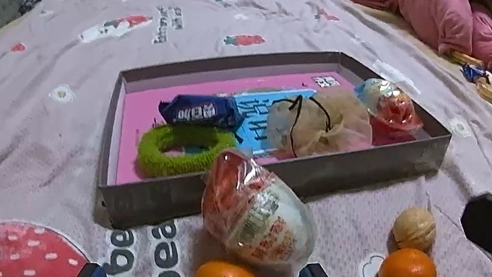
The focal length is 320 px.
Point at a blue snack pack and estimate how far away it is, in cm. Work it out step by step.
Position in the image: (200, 111)
Edges: (158, 106), (242, 115)
Apparent span = √((242 - 158)² + (115 - 106)²) = 84 px
True span ≈ 7.2 cm
Depth = focal length · true span / apparent span = 320 · 7.2 / 84 = 27.4 cm
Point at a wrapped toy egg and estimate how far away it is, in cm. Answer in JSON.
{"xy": [392, 110], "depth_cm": 25.0}
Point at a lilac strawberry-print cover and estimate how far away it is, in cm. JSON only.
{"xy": [55, 87], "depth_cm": 38.5}
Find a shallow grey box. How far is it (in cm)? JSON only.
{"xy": [349, 172], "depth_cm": 22.8}
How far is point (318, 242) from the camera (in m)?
0.203
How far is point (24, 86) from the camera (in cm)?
39.8
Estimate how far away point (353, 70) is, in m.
0.377
